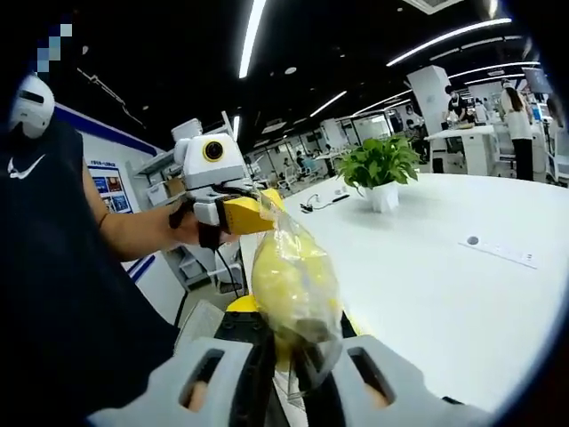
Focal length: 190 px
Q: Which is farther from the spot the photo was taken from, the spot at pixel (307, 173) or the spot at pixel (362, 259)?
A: the spot at pixel (307, 173)
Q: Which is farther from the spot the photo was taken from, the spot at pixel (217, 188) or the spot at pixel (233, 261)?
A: the spot at pixel (233, 261)
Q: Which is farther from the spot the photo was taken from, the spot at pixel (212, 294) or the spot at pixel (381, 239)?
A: the spot at pixel (212, 294)
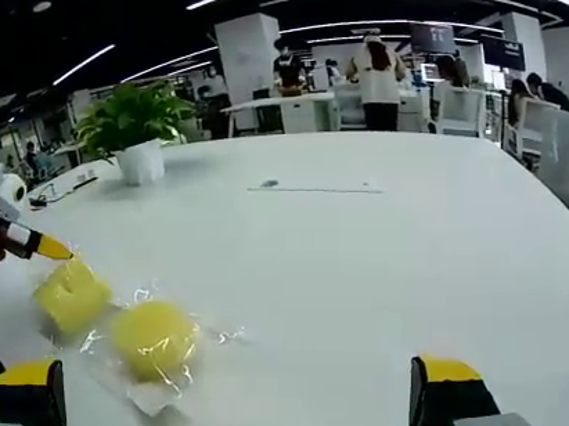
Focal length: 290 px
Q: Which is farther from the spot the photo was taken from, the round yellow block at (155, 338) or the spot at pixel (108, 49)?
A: the spot at pixel (108, 49)
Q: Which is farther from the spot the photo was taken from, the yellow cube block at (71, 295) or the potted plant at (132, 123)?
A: the potted plant
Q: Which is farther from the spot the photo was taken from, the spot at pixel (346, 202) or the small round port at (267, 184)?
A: the small round port at (267, 184)
